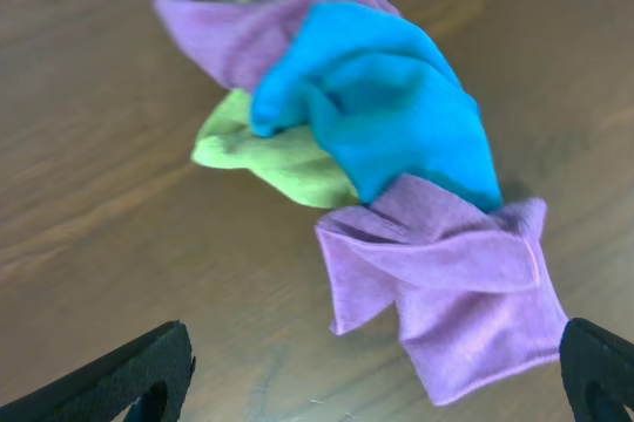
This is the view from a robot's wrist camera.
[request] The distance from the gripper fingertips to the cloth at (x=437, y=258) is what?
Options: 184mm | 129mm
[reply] 184mm
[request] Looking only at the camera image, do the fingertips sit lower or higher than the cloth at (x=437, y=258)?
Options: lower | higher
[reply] lower
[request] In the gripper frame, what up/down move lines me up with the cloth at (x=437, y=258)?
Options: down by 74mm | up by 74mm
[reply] down by 74mm
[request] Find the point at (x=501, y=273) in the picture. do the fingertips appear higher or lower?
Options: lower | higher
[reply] lower
